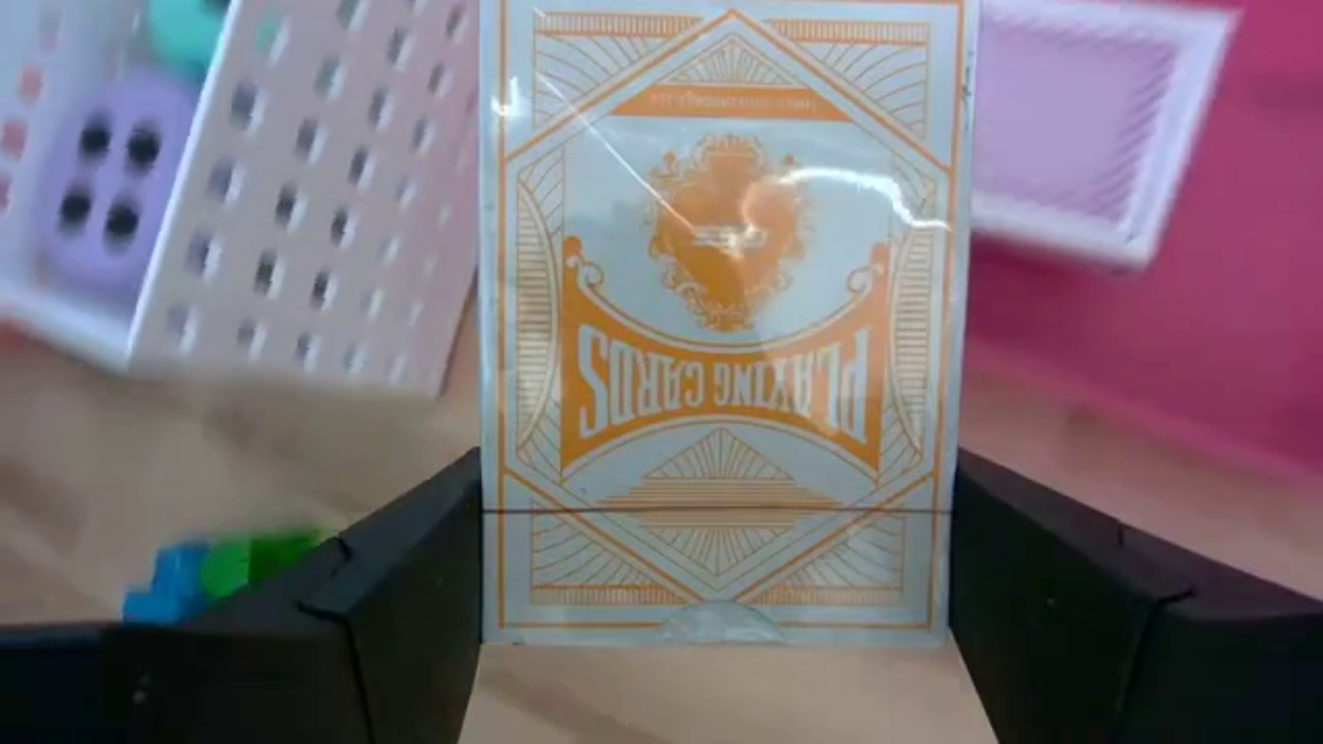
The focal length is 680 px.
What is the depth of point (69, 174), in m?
0.244
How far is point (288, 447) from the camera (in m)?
0.303
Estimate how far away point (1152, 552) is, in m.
0.068
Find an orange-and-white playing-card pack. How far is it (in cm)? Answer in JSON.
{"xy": [728, 143], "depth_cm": 8.8}
